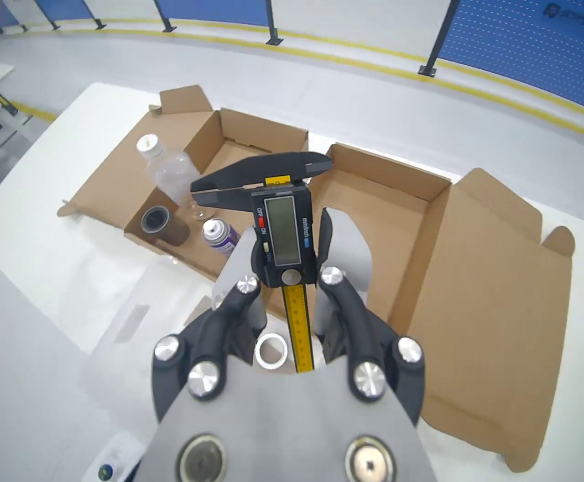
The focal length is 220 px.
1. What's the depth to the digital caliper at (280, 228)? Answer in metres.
Roughly 0.106m
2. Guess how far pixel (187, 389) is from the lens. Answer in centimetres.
Roughly 5.6cm
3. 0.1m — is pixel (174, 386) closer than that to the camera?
Yes
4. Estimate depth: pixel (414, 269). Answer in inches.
Roughly 13.3in
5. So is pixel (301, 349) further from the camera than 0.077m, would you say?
Yes
